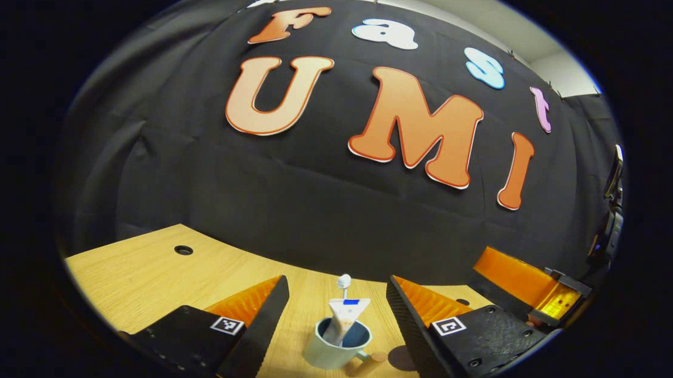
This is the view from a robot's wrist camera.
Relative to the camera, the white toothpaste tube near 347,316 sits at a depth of 0.164 meters.
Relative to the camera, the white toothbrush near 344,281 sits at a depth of 0.218 meters.
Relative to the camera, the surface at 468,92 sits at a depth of 0.452 meters.
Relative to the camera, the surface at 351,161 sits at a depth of 0.508 meters.
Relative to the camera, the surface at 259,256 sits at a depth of 0.535 meters.
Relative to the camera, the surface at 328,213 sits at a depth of 0.530 meters.
